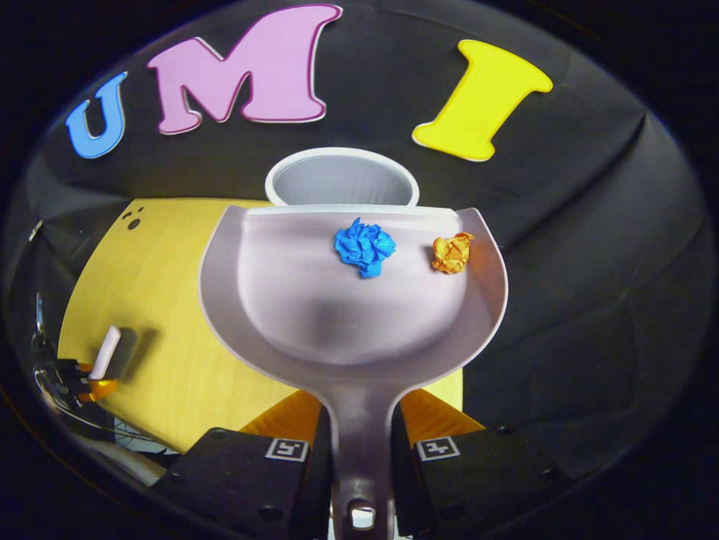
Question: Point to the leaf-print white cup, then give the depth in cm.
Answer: No leaf-print white cup in view.

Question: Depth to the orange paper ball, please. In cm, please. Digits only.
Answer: 16.8

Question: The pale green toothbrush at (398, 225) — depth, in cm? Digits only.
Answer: Not visible.

